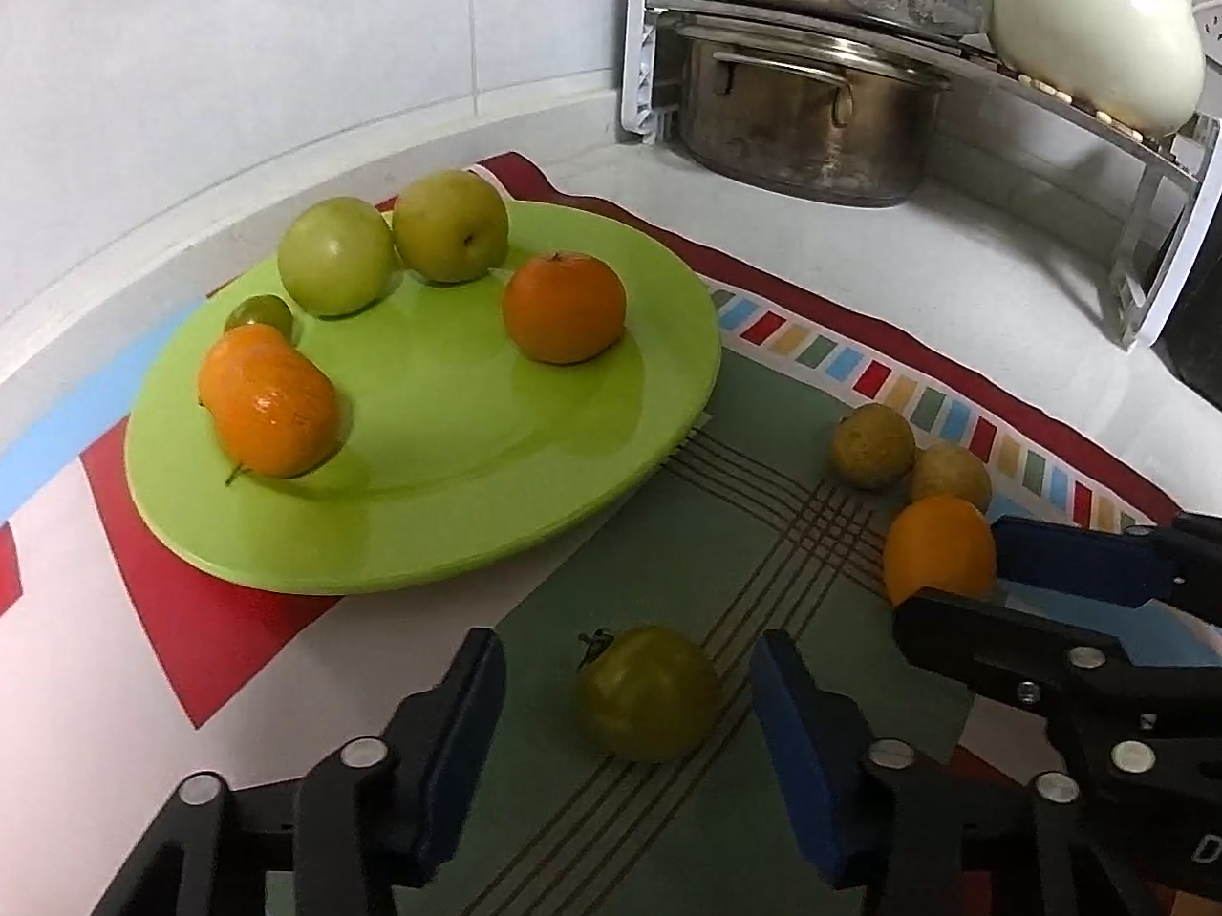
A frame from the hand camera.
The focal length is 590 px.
[request] How wide should I open the fingers to get around the small green tomato-like fruit?
[reply] 3 centimetres.
[request] Distance of the small green tomato-like fruit from the lens?
[reply] 11 centimetres.
[request] Check which of the green plate and the steel pot is farther from the camera.
[reply] The steel pot.
